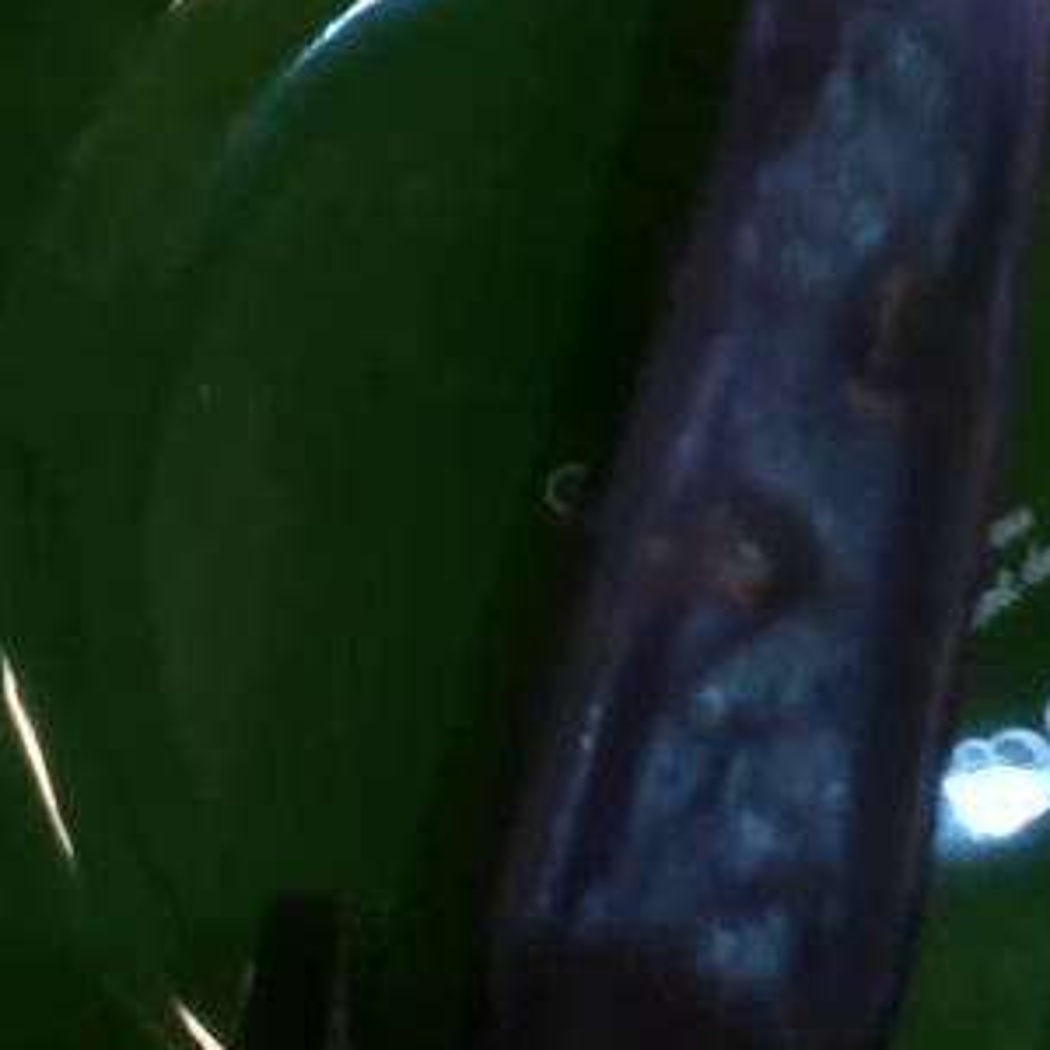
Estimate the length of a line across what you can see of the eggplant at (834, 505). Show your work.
Actual size ≈ 3.4 cm
Opposite edges: (620, 450), (979, 543)
Size in the image = √((979 − 620)² + (543 − 450)²) = 371 px
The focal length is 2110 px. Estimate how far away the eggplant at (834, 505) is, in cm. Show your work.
Distance from the camera = focal length × actual size ÷ size in the image = 2110 × 3.4 ÷ 371 = 19.3 cm
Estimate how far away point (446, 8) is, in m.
0.24
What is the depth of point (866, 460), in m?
0.19
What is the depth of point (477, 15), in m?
0.24
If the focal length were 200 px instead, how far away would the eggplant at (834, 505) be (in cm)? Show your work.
Distance from the camera = focal length × actual size ÷ size in the image = 200 × 3.4 ÷ 371 = 1.8 cm
